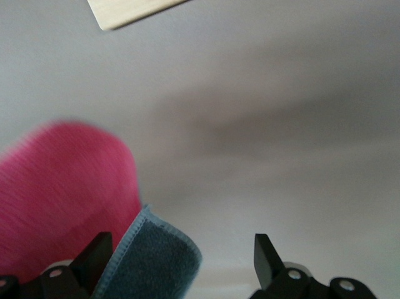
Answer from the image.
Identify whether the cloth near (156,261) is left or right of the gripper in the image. Left
